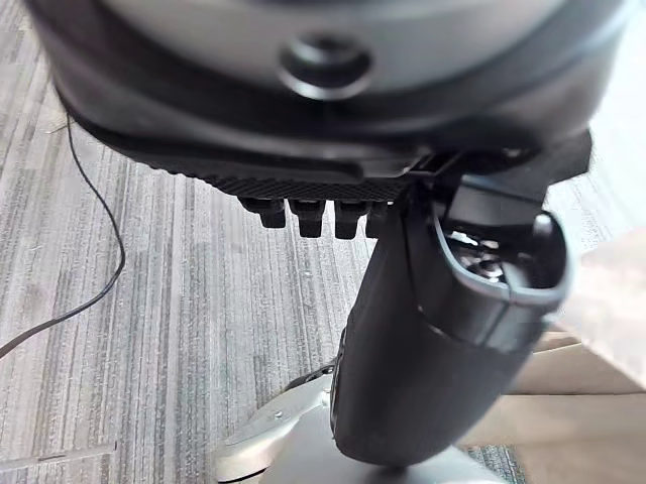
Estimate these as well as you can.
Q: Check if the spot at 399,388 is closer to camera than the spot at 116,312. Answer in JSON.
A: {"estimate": true}
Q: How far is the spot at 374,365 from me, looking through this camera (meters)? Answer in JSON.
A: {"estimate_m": 0.068}
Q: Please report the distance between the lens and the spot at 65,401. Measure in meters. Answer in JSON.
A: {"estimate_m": 0.540}
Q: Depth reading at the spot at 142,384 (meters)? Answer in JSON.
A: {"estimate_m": 0.567}
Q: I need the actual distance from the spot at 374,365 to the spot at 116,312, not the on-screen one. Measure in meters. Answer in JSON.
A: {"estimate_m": 0.710}
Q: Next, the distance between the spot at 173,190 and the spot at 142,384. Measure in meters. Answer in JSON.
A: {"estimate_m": 0.428}
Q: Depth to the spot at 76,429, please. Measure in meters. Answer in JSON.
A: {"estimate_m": 0.526}
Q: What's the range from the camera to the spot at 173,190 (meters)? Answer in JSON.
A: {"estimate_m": 0.718}
